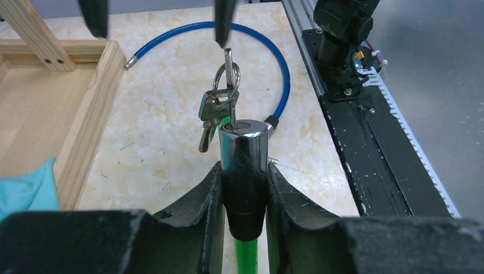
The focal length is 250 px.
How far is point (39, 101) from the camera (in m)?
0.434
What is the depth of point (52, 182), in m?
0.301
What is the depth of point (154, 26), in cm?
55.6
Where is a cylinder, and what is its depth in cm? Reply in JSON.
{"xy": [244, 140], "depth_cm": 9.9}
